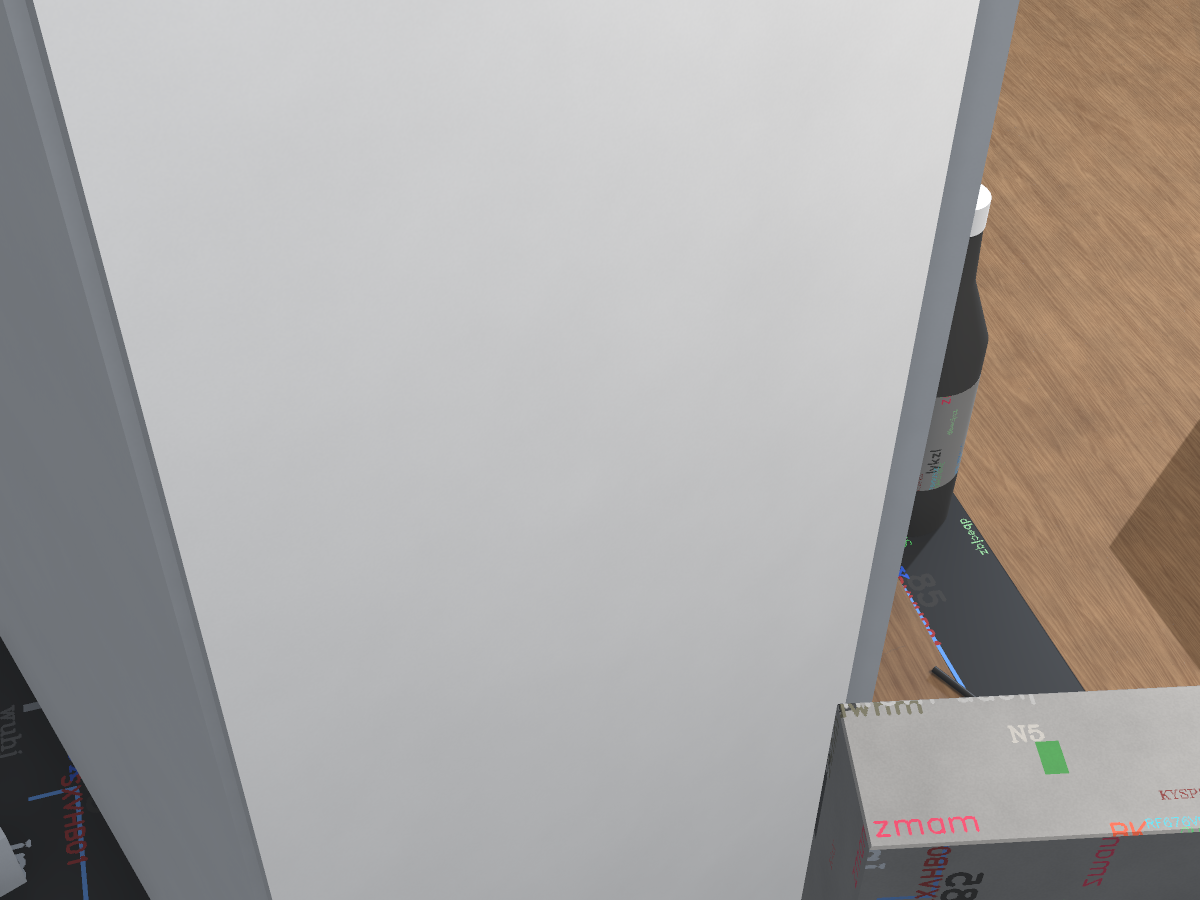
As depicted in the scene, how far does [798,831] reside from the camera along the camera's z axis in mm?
659

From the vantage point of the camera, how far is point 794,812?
0.645 metres

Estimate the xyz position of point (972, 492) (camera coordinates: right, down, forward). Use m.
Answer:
(0.440, 0.050, 1.841)

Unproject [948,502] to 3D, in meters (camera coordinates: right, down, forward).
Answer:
(0.213, 0.032, 0.953)

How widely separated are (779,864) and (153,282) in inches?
17.86

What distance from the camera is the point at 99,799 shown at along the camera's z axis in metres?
0.783

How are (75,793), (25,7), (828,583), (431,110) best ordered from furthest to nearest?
(75,793) → (828,583) → (431,110) → (25,7)

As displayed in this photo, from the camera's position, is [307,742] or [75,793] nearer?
[307,742]

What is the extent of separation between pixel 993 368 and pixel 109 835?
1452mm

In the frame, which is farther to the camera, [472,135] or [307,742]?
[307,742]

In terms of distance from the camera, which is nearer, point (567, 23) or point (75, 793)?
point (567, 23)

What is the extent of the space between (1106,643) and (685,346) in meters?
1.387

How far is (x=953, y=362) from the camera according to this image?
0.860 meters

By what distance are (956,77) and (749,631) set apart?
201 millimetres

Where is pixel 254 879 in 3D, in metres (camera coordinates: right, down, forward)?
(-0.099, 0.123, 0.446)

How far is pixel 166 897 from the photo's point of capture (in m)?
0.695

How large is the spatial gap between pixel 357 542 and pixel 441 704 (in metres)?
0.081

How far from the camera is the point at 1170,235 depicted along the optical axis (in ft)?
7.260

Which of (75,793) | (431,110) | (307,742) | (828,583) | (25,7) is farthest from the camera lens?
(75,793)

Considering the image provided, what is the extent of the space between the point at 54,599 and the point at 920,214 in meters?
0.340

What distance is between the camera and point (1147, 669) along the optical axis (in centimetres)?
165.3

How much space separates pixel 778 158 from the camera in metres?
0.392

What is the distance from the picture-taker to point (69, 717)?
2.394 ft
